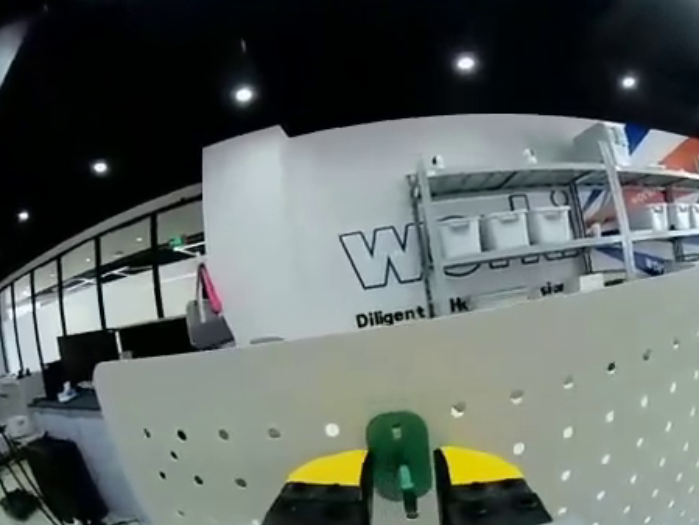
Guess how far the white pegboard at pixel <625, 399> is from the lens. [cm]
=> 10.7 cm
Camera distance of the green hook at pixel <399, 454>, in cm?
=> 11.5 cm
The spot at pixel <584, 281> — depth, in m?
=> 1.948 m
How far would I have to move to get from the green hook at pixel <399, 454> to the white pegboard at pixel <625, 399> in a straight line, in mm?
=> 114 mm
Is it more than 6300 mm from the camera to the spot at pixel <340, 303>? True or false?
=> false
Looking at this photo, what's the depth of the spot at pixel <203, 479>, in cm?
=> 12.6 cm
